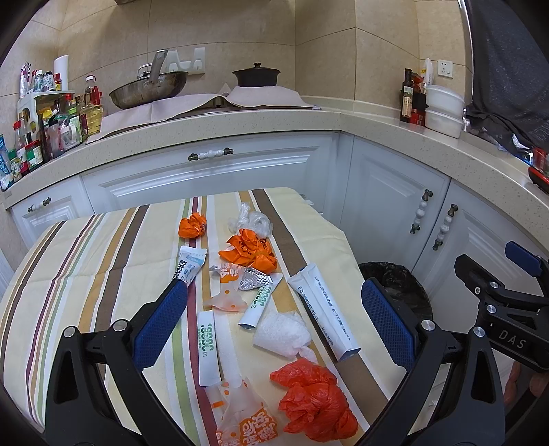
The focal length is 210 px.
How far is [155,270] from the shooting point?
0.911ft

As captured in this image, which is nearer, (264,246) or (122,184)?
(264,246)

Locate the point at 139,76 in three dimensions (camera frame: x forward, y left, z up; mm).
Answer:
(511, 493, 527)

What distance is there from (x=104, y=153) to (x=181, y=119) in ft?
0.721

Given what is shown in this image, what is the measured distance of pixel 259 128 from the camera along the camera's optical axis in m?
0.517

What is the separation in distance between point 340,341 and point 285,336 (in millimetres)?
53

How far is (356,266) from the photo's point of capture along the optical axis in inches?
11.53

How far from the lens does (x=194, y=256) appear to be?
0.957 feet

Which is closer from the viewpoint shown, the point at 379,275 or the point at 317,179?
the point at 379,275

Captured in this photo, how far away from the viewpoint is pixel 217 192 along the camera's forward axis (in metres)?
0.589

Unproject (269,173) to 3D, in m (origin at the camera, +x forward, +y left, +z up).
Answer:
(0.622, 0.016, 0.144)

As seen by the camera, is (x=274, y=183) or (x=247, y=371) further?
(x=274, y=183)

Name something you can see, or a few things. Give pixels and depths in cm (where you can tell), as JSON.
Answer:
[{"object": "red-orange plastic bag", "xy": [316, 400], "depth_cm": 11.6}, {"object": "larger orange bag", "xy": [249, 250], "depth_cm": 29.1}, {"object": "tabletop", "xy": [86, 261]}, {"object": "long white box", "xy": [324, 312], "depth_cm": 20.2}, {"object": "small orange wad", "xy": [192, 225], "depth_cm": 33.8}, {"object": "green-lettered tube", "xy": [259, 302], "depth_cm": 22.5}]

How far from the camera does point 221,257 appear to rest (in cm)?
30.8

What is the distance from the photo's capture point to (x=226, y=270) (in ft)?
0.688

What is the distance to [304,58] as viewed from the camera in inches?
32.98

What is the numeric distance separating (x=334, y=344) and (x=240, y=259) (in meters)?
0.167

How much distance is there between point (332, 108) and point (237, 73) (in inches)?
16.14
